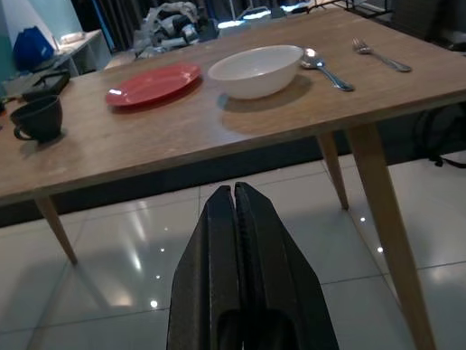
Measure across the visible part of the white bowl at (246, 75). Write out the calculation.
Real size ≈ 12.9 cm
Edge pixels: (217, 83), (299, 62)
Size in the image = √((299 − 217)² + (83 − 62)²) = 85 px
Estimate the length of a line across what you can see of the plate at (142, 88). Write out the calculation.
Real size ≈ 21.6 cm
Edge pixels: (106, 101), (200, 70)
Size in the image = √((200 − 106)² + (101 − 70)²) = 99 px
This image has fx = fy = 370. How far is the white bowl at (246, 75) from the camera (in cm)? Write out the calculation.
Distance from the camera = focal length × real size / size in the image = 370 × 12.9 / 85 = 56.2 cm
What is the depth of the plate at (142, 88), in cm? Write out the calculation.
Distance from the camera = focal length × real size / size in the image = 370 × 21.6 / 99 = 80.7 cm
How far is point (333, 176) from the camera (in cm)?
125.9
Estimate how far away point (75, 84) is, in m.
1.078
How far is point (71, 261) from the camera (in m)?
1.509
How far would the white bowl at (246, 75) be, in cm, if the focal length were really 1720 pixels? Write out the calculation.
Distance from the camera = focal length × real size / size in the image = 1720 × 12.9 / 85 = 261.0 cm
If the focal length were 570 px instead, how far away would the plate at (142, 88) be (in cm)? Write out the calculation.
Distance from the camera = focal length × real size / size in the image = 570 × 21.6 / 99 = 124.4 cm
